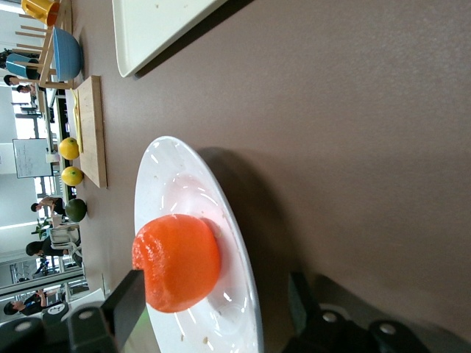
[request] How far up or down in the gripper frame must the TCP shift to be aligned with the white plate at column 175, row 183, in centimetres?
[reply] 4.3 centimetres up
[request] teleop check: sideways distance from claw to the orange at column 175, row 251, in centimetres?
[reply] 3.2 centimetres to the left
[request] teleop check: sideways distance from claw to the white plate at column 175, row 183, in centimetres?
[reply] 4.5 centimetres to the left
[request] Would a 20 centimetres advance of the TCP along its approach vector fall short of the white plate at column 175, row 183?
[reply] no
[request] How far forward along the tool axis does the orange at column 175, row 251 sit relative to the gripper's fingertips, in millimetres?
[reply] roughly 37 millimetres
